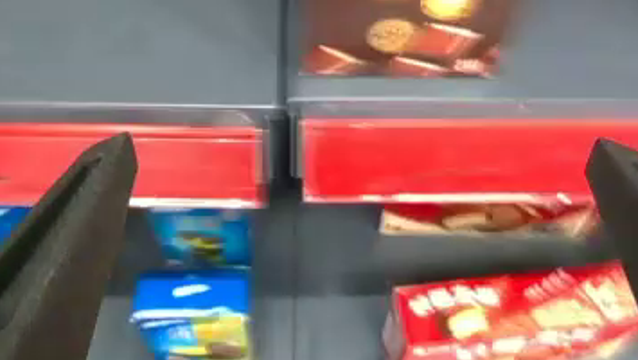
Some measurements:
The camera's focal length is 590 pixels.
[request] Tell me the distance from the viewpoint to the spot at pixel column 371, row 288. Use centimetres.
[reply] 66.1 cm.
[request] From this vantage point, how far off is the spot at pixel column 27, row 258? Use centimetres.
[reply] 8.7 cm.
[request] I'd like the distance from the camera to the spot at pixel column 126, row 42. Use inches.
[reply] 12.1 in.
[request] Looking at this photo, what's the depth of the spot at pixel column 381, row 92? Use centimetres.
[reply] 27.5 cm.
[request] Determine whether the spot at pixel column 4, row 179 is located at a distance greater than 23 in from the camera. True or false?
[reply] False.
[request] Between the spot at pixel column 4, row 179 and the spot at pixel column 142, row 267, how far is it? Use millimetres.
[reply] 387 mm.
